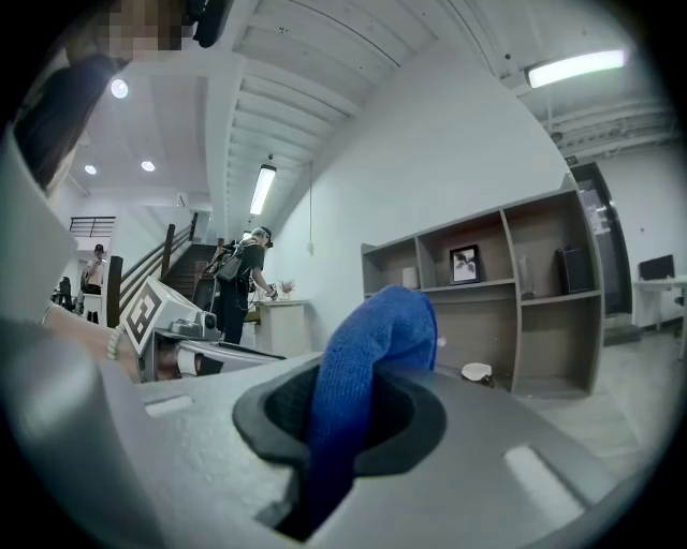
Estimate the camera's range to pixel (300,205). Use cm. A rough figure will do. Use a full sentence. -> Pixel (300,205) appears at a camera distance of 219 centimeters.
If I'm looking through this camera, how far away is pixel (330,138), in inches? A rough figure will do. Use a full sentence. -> In this image, the depth of pixel (330,138) is roughly 63 inches.
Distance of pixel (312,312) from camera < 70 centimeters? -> no
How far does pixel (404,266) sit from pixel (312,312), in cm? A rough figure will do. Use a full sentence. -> Between pixel (312,312) and pixel (404,266), the distance is 119 centimeters.
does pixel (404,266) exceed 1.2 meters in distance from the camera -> no
